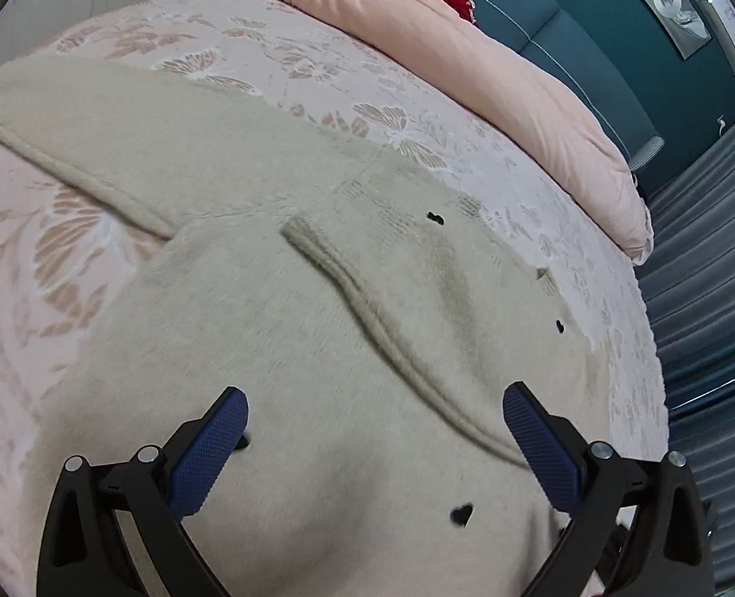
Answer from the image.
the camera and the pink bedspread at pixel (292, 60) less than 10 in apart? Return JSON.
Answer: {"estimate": false}
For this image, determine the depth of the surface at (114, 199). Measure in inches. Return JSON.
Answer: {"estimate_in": 6.1}
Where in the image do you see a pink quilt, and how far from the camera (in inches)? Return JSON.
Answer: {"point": [501, 81], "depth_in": 22.9}
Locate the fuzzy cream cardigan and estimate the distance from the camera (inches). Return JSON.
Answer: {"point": [282, 331], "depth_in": 7.2}
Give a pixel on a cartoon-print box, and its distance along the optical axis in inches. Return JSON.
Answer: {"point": null, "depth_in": null}
